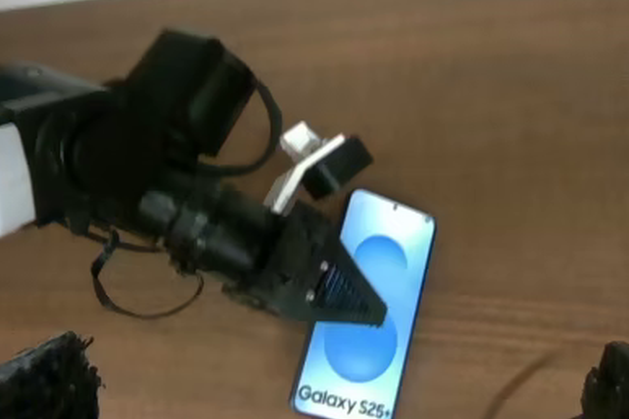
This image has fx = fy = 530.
| end effector tip to the phone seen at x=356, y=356 distance | 296 millimetres |
